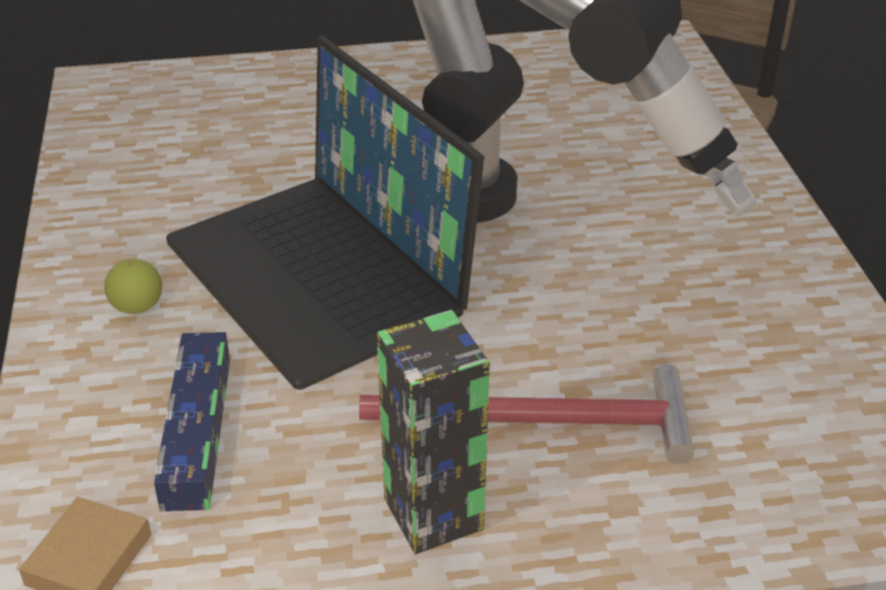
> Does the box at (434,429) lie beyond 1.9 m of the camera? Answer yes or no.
No.
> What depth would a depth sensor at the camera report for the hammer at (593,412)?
Approximately 1.16 m.
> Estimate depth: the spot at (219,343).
Approximately 1.21 m.
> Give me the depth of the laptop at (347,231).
Approximately 1.40 m.
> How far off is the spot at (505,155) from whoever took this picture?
Approximately 1.55 m.
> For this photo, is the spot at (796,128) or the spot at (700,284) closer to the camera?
The spot at (700,284).
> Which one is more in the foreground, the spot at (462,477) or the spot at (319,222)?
The spot at (462,477).
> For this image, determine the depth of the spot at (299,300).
Approximately 1.31 m.
